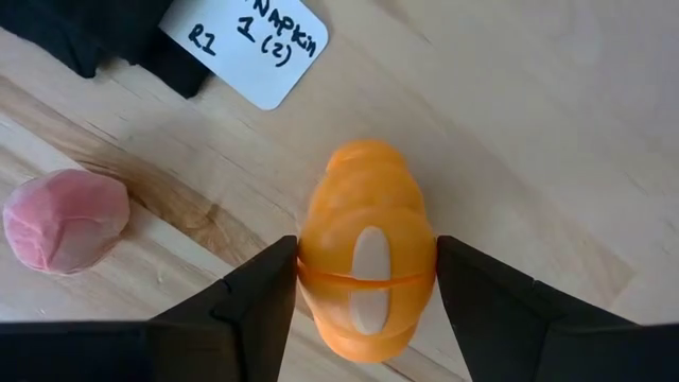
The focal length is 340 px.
[request] i need the depth for the white label at (249, 42)
I need it in millimetres.
[reply] 111
[request] Is the spot at pixel (609, 137) further away from the camera than the spot at pixel (75, 257)?
[reply] yep
[request] How far away does the spot at pixel (641, 71) sit from the point where this was shot? I need it in millimetres.
[reply] 132
[request] Estimate, in the real 3D scene, the distance from the spot at pixel (641, 71) to the spot at pixel (50, 94). I need it in millimetres.
[reply] 216
[request] What depth would a depth sensor at the camera report for the spot at pixel (254, 319)? I need it in millimetres.
[reply] 64
[request] Estimate the distance between the camera and the spot at pixel (50, 94). I need it in millimetres.
[reply] 116
